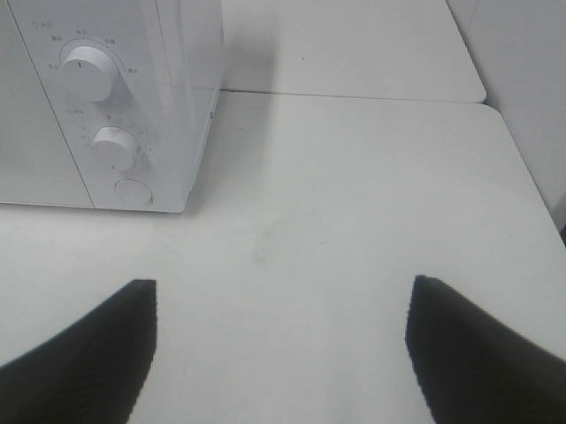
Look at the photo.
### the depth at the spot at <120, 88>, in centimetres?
34.7

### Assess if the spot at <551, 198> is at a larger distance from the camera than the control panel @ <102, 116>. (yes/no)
Yes.

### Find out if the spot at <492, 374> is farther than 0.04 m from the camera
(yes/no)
Yes.

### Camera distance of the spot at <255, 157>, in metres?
0.542

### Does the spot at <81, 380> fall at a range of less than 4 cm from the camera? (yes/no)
No.

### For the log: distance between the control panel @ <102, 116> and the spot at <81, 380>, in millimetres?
327

